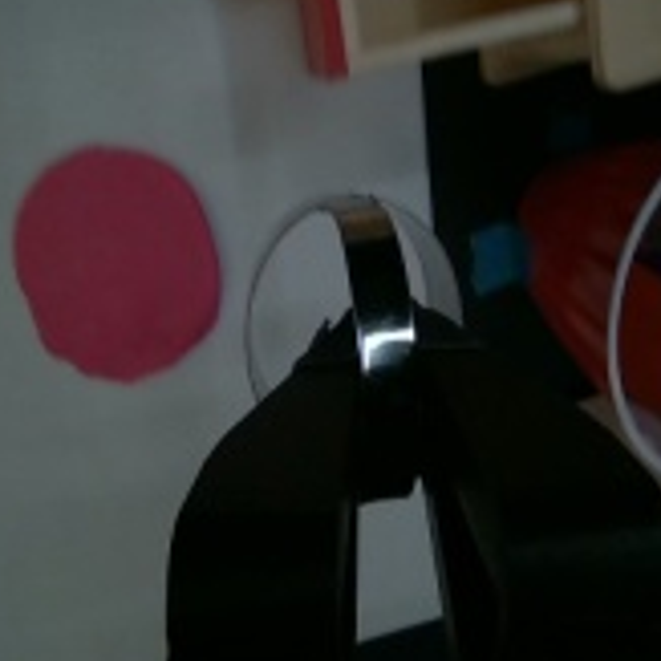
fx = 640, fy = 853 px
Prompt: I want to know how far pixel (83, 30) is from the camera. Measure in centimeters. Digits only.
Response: 26.9

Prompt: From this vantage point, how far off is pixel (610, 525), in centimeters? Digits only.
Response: 7.2

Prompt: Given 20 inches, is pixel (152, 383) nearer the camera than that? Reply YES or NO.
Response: YES

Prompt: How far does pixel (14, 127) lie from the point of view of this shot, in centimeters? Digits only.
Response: 27.3

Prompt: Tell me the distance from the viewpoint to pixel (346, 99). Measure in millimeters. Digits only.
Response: 292

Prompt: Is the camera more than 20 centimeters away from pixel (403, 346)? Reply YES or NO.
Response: NO

